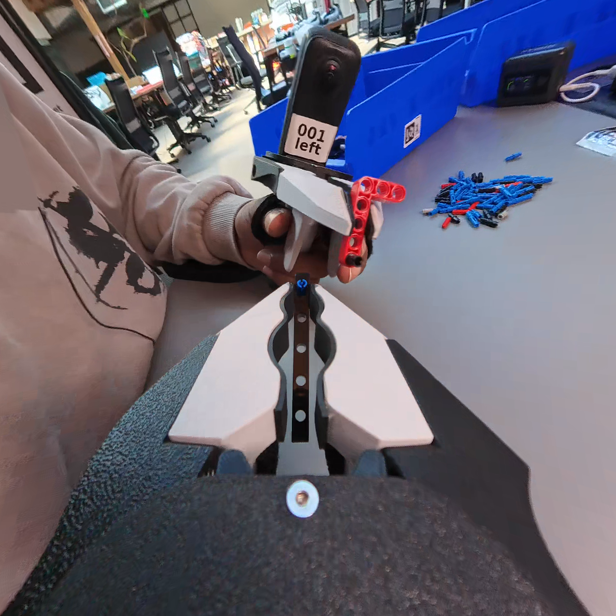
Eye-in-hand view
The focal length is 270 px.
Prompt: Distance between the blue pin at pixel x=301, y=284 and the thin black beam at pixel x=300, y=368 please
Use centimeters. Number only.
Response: 4.3

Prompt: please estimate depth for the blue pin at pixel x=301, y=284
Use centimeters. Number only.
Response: 14.2

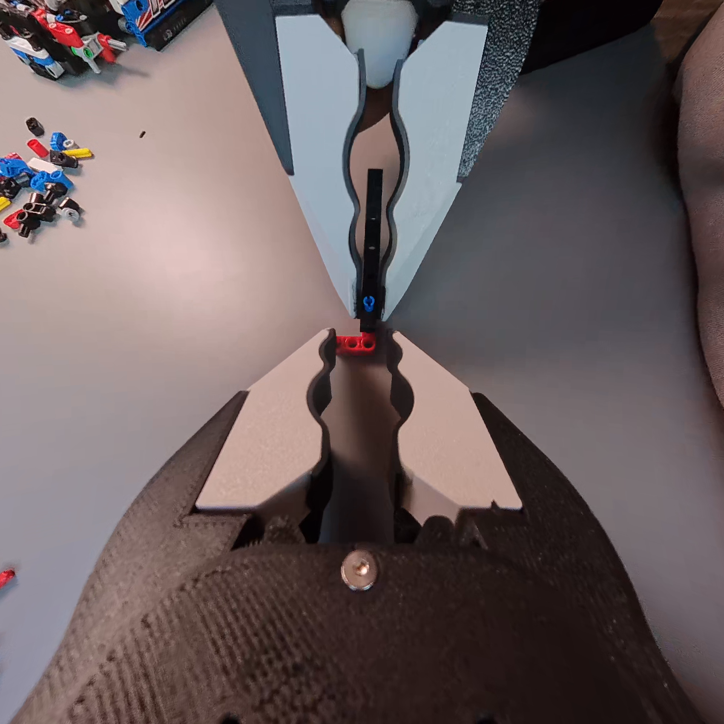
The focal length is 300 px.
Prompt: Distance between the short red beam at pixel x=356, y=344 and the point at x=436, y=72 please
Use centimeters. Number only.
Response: 10.5

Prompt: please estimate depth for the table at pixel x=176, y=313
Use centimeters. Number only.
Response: 17.2

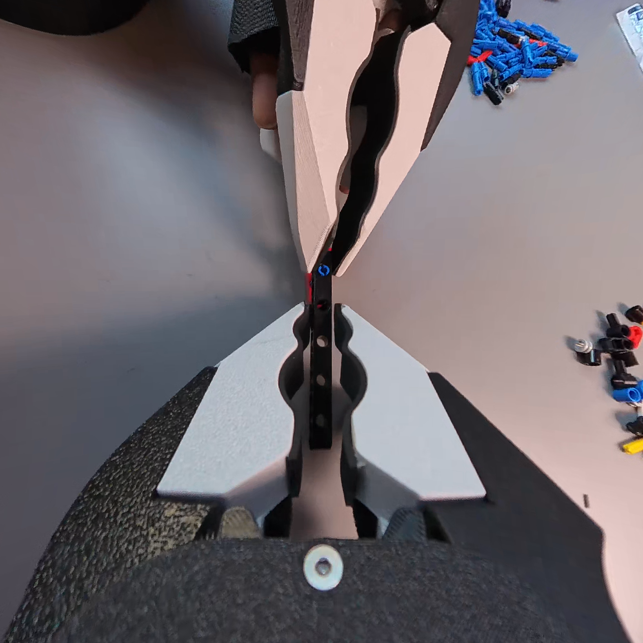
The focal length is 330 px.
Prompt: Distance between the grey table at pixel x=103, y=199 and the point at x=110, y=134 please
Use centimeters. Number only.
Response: 3.9

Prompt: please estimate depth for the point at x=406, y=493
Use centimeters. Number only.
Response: 6.3

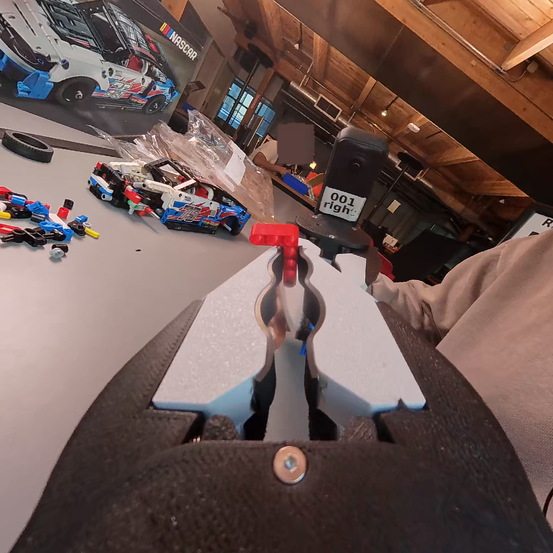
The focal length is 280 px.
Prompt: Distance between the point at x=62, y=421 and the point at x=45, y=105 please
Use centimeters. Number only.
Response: 55.1

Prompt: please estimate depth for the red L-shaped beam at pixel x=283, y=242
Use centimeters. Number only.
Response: 13.1

